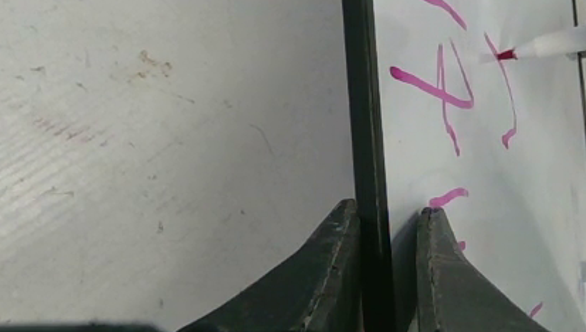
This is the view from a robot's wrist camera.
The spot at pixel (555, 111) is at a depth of 302 millimeters.
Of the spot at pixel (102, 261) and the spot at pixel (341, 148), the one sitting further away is the spot at pixel (341, 148).
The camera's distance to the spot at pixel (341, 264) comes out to 103 millimeters.
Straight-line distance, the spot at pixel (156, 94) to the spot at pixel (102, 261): 78 millimeters.
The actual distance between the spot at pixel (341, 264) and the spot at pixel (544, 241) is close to 184 millimeters.
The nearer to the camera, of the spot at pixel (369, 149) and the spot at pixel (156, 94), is the spot at pixel (369, 149).
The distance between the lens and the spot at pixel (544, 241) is 256 millimeters.
